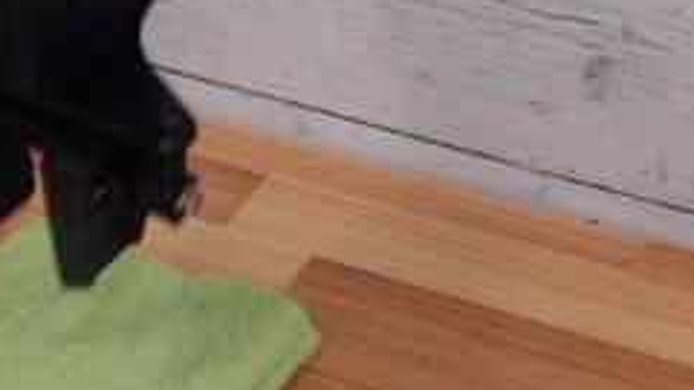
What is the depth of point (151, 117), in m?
0.405
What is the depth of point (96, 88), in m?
0.411
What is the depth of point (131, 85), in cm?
41.2
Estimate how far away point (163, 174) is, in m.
0.415
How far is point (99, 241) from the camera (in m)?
0.436
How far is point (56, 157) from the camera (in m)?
0.423
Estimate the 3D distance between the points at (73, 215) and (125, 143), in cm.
2.3
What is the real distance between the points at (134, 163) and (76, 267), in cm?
3.9
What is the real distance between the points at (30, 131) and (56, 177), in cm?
2.0
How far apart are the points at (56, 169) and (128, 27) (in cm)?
3.9
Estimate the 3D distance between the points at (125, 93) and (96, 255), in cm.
4.8
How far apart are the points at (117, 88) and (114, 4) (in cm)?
2.4
